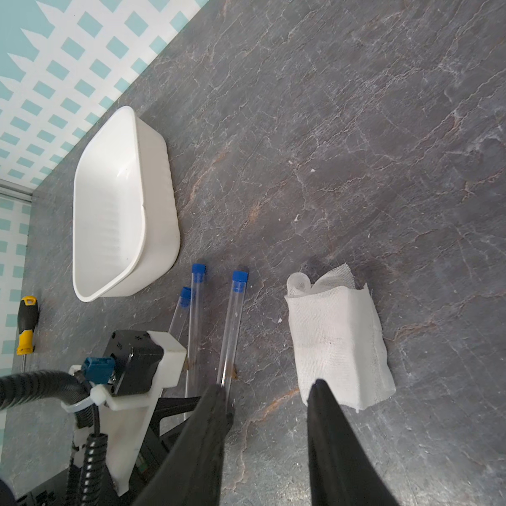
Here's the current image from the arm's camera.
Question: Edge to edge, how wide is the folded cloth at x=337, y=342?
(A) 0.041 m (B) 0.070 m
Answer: B

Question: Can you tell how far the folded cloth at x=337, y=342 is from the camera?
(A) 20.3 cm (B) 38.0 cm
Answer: A

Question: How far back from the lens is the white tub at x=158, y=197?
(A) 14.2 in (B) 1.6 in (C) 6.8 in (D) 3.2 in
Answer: A

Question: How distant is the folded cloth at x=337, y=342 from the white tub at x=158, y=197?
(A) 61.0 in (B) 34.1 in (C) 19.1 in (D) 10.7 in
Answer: D

